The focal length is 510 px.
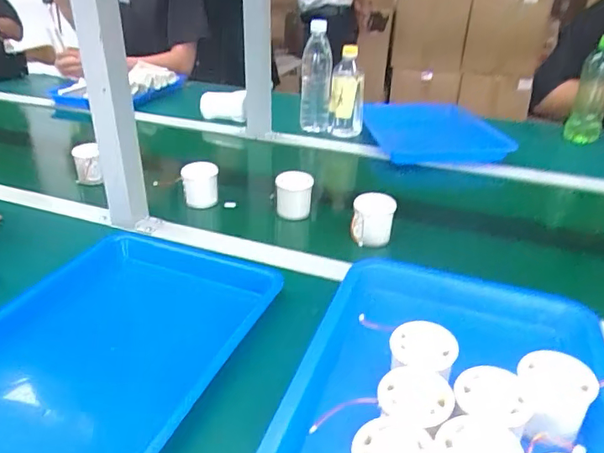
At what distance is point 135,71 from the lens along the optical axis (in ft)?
4.64

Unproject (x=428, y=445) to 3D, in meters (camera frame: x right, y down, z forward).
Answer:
(0.090, 0.157, 0.368)

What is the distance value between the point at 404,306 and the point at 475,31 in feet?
7.26

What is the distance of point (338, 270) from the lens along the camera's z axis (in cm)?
67.9

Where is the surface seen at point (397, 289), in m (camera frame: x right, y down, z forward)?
(0.109, 0.072, 0.589)

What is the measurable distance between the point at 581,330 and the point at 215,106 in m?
0.88

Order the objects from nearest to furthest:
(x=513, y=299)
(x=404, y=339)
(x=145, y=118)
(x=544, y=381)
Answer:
(x=544, y=381), (x=404, y=339), (x=513, y=299), (x=145, y=118)

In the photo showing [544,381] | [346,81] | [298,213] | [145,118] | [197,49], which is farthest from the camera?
[197,49]

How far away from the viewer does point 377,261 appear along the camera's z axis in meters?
0.62

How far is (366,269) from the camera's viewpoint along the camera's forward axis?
604 millimetres

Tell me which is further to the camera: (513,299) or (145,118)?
(145,118)

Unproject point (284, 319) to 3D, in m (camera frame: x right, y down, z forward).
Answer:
(-0.020, 0.102, 0.558)

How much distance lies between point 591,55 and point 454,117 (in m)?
0.29

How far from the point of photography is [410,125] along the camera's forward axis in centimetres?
117.8

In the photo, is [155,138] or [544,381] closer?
[544,381]

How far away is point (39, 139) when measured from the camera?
1.34 m

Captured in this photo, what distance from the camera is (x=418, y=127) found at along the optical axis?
1.18m

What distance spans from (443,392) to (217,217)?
0.49 meters

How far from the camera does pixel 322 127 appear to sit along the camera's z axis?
1.13m

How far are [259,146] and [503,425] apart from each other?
804 millimetres

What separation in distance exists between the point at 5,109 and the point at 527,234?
1297mm

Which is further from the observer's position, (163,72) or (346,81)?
(163,72)

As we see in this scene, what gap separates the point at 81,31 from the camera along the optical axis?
0.66 metres
